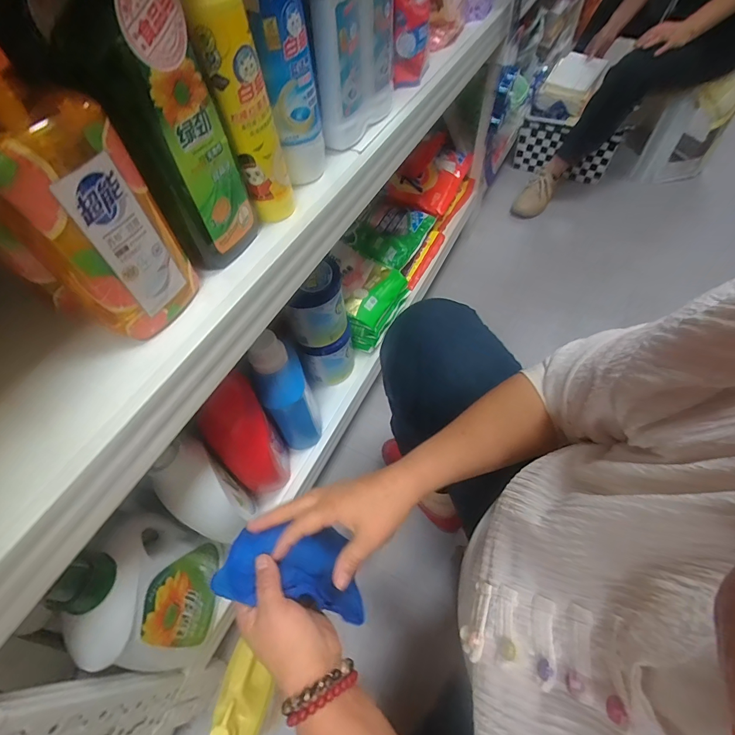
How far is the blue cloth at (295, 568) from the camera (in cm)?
39.8
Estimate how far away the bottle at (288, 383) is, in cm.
68.6
